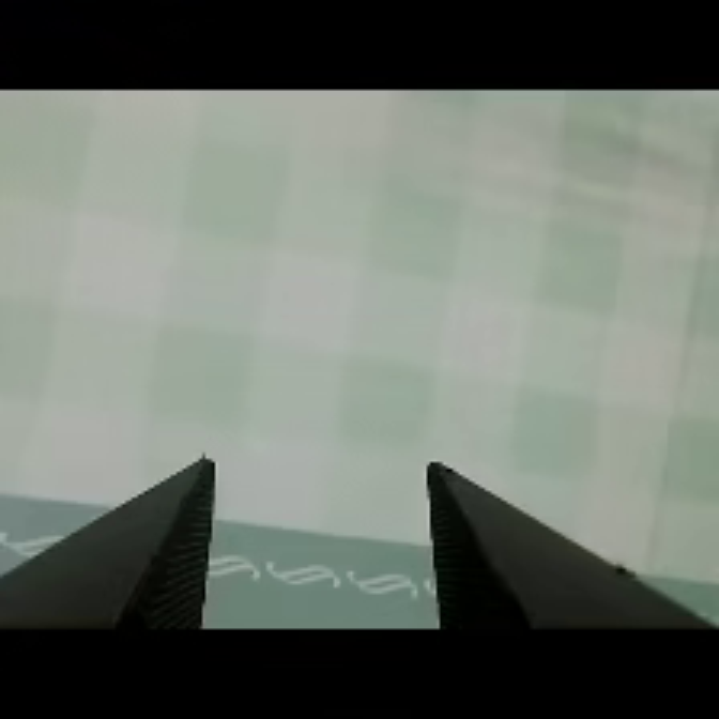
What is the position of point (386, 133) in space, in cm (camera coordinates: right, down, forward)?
(2.2, -10.3, 33.2)

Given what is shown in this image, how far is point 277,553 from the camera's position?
320 mm

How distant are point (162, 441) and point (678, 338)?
0.785 ft

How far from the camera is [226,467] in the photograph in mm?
315

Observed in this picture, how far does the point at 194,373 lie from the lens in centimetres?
31.3

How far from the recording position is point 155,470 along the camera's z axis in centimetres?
30.9

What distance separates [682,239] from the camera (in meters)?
0.361

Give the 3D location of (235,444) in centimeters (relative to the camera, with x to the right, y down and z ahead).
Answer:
(-4.0, 3.0, 31.6)

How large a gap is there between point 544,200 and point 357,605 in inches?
7.73

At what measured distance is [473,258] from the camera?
33.9 cm

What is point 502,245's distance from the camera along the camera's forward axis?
34.2 cm

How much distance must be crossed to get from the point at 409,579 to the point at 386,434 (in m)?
0.063

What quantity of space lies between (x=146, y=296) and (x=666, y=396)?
23.8cm

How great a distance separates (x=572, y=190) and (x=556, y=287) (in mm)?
45

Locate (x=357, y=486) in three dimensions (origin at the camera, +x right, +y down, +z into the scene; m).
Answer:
(0.010, 0.048, 0.327)

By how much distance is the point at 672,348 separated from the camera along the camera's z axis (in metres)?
0.359

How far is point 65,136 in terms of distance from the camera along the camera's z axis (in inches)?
11.90

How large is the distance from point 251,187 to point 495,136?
11.2 cm
